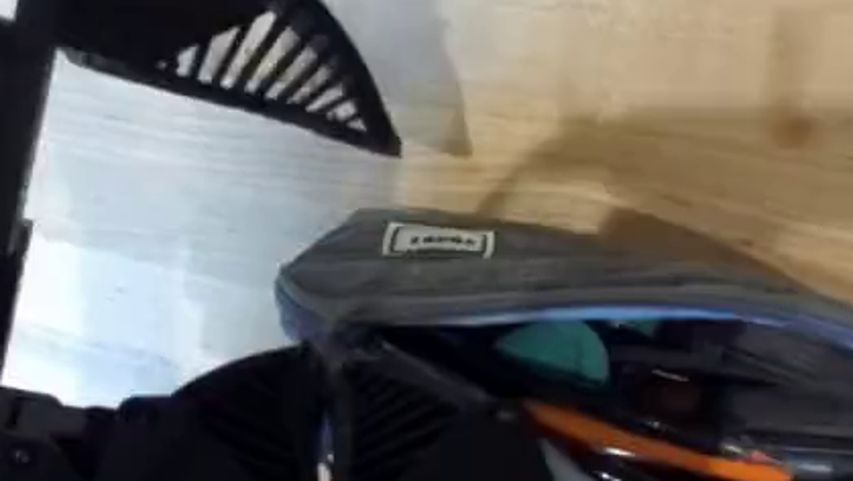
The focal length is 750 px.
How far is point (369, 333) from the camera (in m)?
0.213
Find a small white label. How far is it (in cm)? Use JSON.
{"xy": [412, 237], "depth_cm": 23.9}
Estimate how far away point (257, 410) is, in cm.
15.4
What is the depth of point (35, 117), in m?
0.174
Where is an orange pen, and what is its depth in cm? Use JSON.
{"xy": [583, 429], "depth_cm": 23.0}
